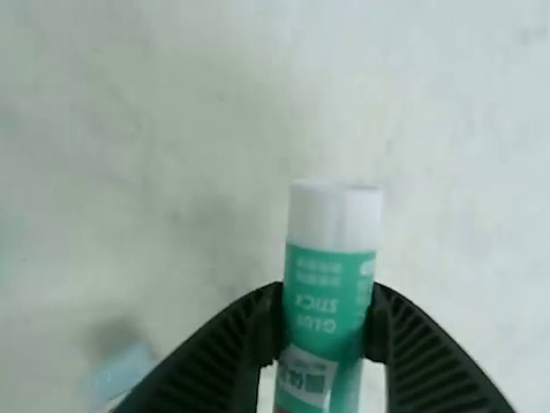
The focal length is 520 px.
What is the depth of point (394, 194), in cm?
16.4
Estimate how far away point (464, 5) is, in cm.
16.2
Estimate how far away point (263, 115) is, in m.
0.16
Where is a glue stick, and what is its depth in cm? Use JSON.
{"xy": [333, 233], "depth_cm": 12.2}
